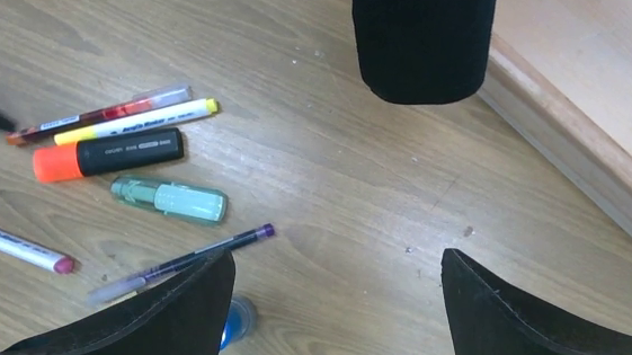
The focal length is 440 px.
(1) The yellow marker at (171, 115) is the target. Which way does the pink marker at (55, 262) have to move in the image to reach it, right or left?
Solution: right
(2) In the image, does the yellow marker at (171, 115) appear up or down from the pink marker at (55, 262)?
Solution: up
